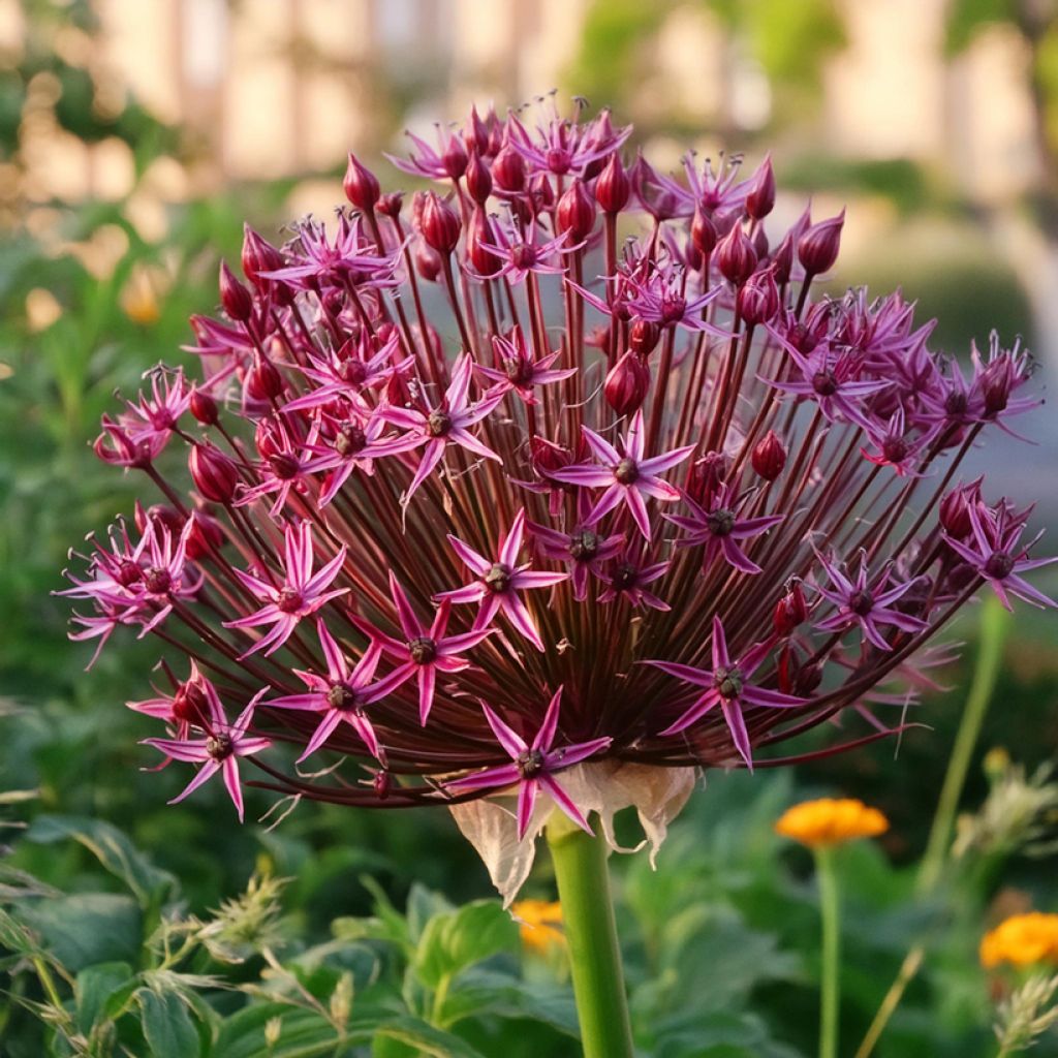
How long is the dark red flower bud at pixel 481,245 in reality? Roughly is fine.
1 centimetre
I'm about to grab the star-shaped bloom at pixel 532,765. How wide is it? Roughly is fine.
3 centimetres
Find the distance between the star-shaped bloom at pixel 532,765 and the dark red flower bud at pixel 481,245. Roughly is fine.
9 centimetres
